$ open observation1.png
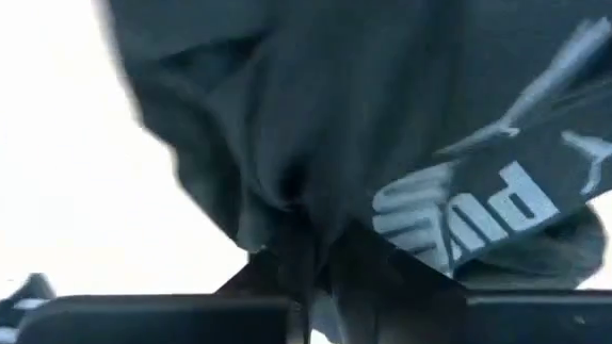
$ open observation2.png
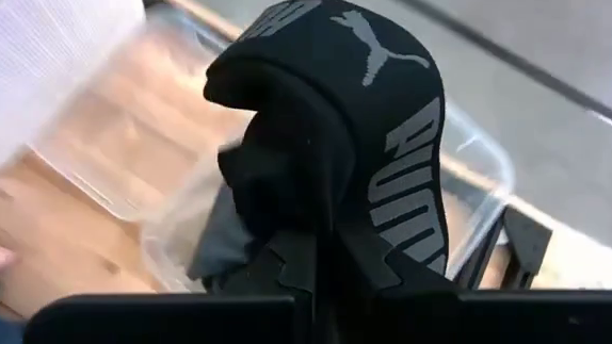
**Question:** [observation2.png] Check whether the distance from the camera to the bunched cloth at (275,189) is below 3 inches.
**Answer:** nope

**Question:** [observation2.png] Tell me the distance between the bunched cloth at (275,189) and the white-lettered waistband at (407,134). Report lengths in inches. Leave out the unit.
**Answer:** 1.7

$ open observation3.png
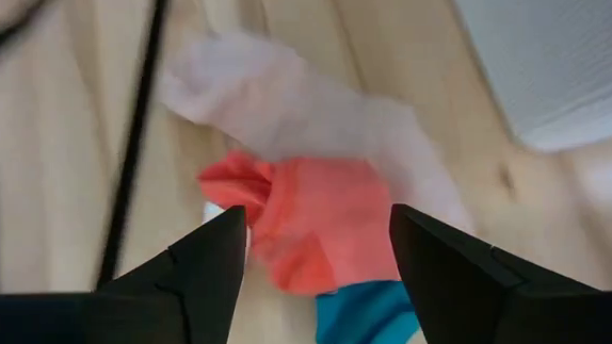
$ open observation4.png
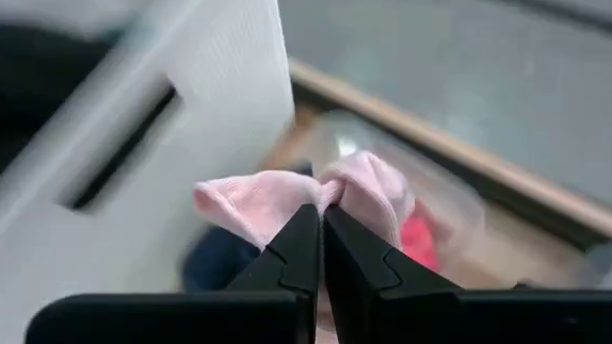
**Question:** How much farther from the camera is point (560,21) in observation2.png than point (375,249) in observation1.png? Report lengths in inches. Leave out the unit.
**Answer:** 63.9

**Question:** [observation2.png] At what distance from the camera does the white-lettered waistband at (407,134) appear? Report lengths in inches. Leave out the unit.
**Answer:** 4.2

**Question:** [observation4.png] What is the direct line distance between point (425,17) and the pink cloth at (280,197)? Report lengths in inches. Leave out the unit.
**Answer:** 63.8

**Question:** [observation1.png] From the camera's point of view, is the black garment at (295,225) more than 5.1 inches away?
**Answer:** nope

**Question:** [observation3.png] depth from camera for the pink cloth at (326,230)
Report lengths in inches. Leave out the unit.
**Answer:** 8.3

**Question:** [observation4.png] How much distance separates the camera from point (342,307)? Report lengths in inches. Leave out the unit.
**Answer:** 3.3

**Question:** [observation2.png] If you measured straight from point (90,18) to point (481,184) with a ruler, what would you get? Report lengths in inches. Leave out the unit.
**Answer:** 18.8

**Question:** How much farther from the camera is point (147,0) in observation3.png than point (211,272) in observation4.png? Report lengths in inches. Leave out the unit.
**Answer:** 1.6

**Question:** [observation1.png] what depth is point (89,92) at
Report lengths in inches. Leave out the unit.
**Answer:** 6.0

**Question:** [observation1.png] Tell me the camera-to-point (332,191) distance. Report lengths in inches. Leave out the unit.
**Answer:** 4.2

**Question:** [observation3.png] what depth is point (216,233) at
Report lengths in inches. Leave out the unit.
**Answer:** 3.2

